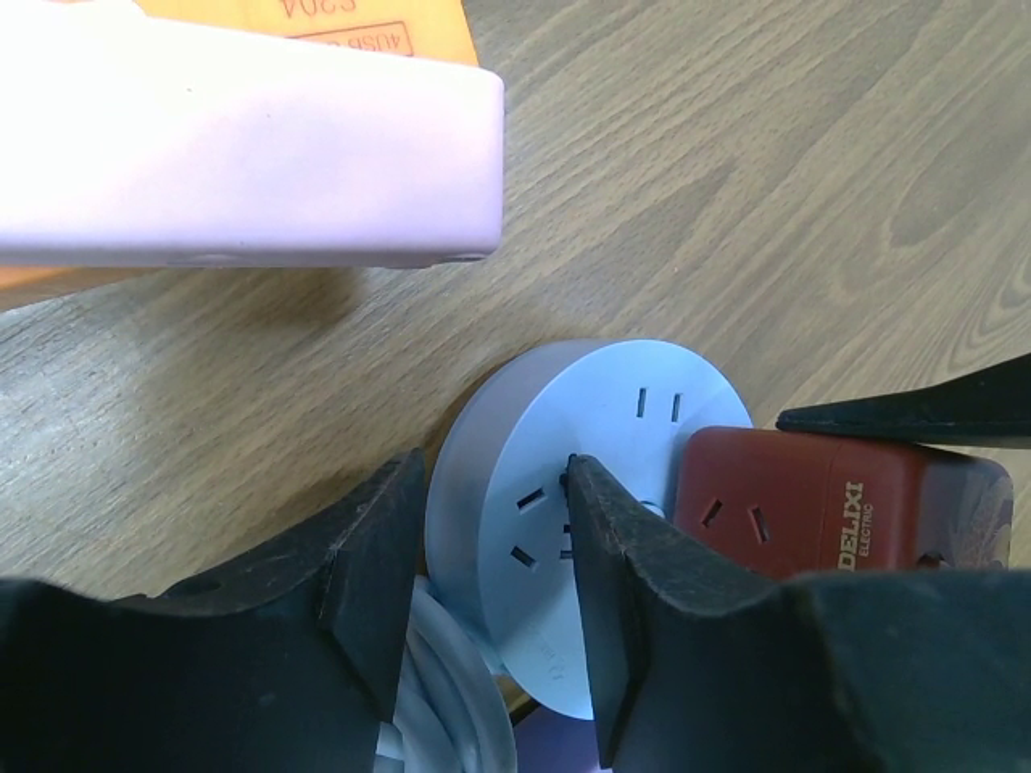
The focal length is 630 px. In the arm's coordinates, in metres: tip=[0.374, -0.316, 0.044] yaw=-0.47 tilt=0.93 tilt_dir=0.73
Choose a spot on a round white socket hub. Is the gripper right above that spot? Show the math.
Round white socket hub: pixel (624, 403)
Spot straight below the gripper: (495, 464)
Offset right in the image ≈ 0.033 m
Offset up in the image ≈ 0.013 m
Image right, in the arm's axes = (cos(yaw), sin(yaw)) = (cos(-0.47), sin(-0.47)) = (0.892, -0.453)
Image up, in the arm's axes = (-sin(yaw), cos(yaw)) = (0.453, 0.892)
Move = offset right × image right + offset up × image up = 0.033 × (0.892, -0.453) + 0.013 × (0.453, 0.892) = (0.035, -0.003) m
Goal = tip + move = (0.374, -0.316) + (0.035, -0.003) = (0.409, -0.319) m
Distance to move = √(0.035² + (-0.003)²) = 0.035 m
Lined up (within 0.02 m)? 0.035 ≥ 0.02, so no
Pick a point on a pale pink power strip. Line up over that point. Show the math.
Pale pink power strip: pixel (166, 144)
Spot straight below the gripper: (495, 464)
Offset right in the image ≈ -0.064 m
Offset up in the image ≈ 0.051 m
Image right, in the arm's axes = (cos(yaw), sin(yaw)) = (cos(-0.47), sin(-0.47)) = (0.892, -0.453)
Image up, in the arm's axes = (-sin(yaw), cos(yaw)) = (0.453, 0.892)
Move = offset right × image right + offset up × image up = -0.064 × (0.892, -0.453) + 0.051 × (0.453, 0.892) = (-0.034, 0.074) m
Goal = tip + move = (0.374, -0.316) + (-0.034, 0.074) = (0.340, -0.242) m
Distance to move = √((-0.034)² + 0.074²) = 0.081 m
Lined up before the move (within 0.02 m)? 0.081 ≥ 0.02, so no
